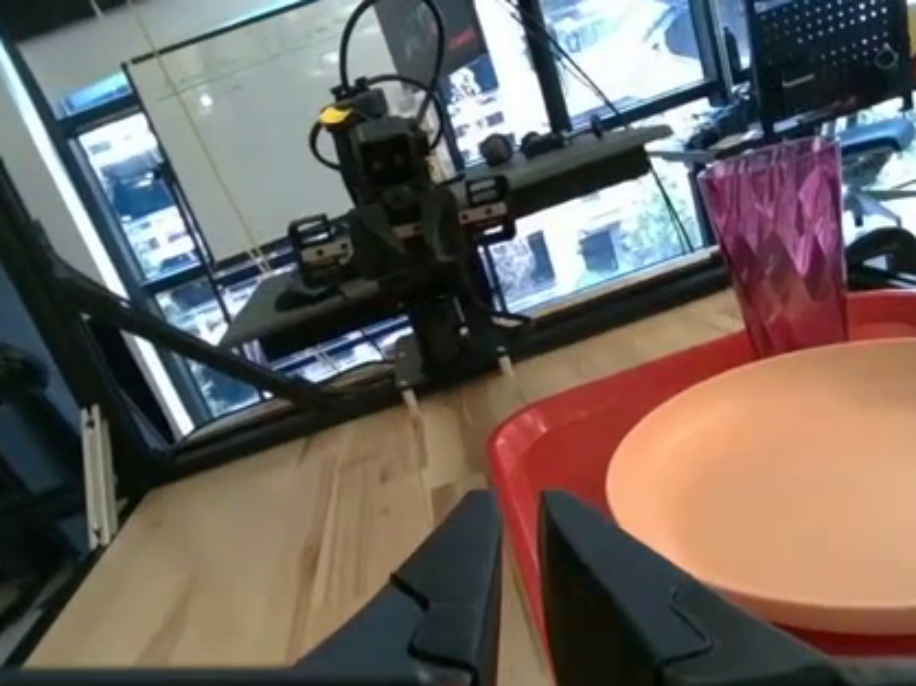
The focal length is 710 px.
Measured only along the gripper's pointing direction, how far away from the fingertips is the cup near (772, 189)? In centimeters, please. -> ~39.0cm
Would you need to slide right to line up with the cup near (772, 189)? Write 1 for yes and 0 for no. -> 1
